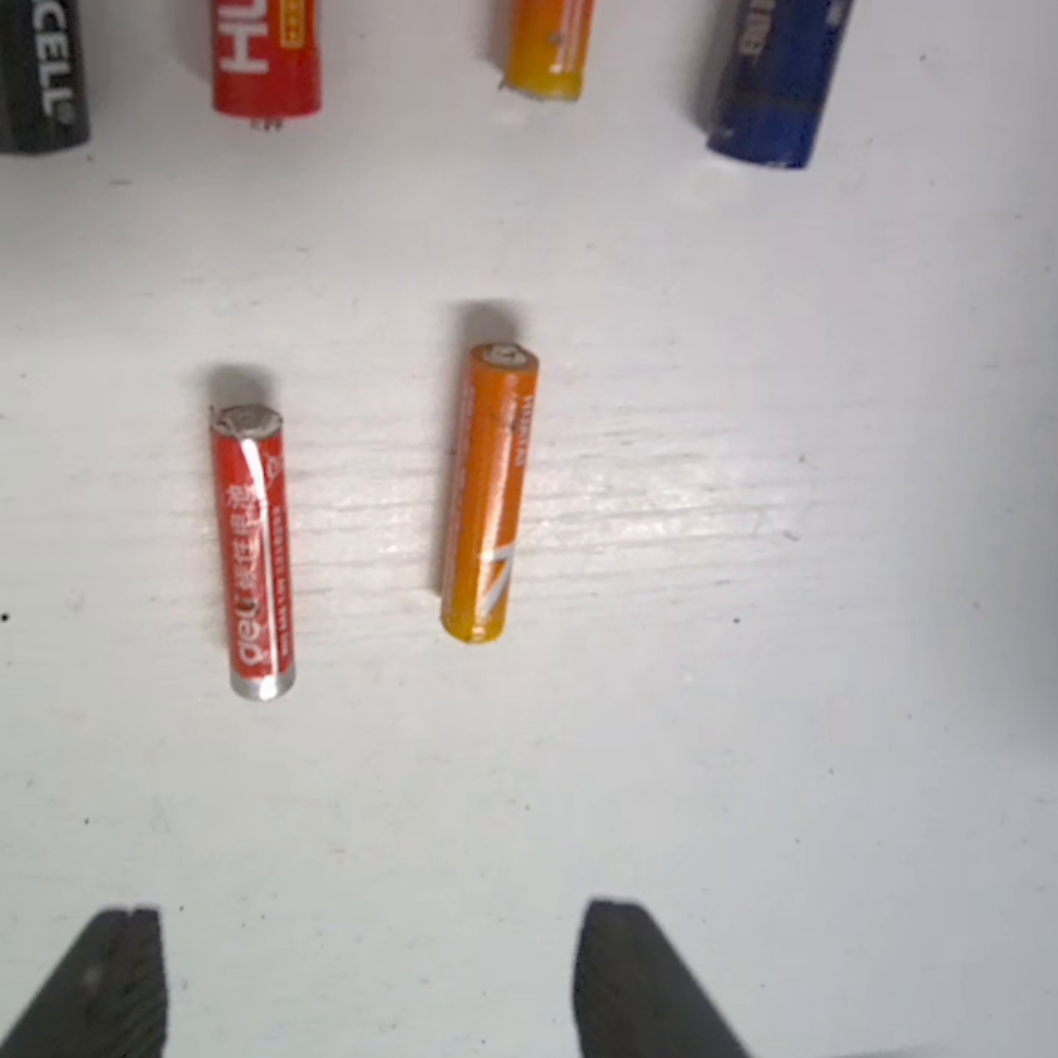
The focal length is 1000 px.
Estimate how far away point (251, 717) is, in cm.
16.4
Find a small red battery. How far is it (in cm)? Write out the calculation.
Position in the image: (257, 549)
Endpoints: (244, 405), (265, 699)
Size in pixels = √((265 − 244)² + (699 − 405)²) = 295 px
Real size ≈ 4.4 cm
Depth = focal length × real size / size in pixels = 1000 × 4.4 / 295 = 14.9 cm
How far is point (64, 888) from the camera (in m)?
0.171
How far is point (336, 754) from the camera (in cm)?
16.9
